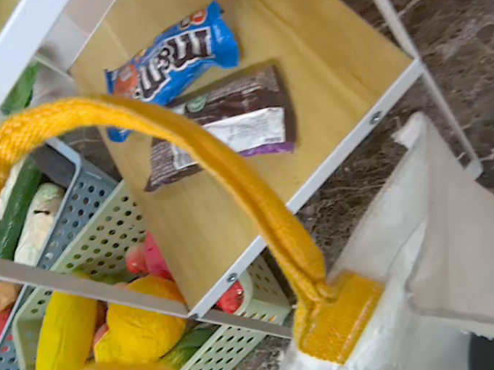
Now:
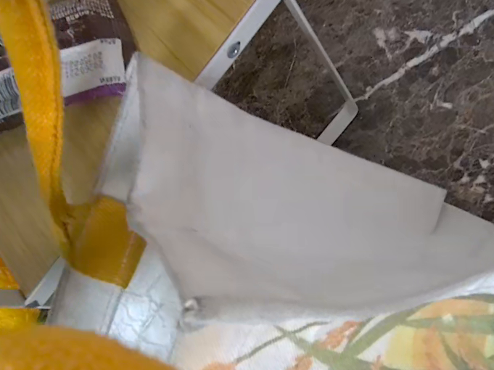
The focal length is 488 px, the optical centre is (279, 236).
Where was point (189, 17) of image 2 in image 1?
[340, 90]
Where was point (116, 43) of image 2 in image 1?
[279, 111]
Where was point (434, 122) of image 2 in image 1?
out of view
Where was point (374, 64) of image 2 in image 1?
out of view
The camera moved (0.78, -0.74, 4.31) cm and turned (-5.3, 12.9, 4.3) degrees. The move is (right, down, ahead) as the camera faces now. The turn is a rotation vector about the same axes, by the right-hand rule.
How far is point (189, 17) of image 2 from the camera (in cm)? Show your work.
Match in image 1: (340, 90)
Lens distortion: small, but non-square pixels can throw off triangulation
Estimated depth: about 24.1 cm
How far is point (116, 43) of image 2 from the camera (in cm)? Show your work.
Match in image 1: (279, 111)
Lens distortion: small, but non-square pixels can throw off triangulation
Estimated depth: about 24.1 cm
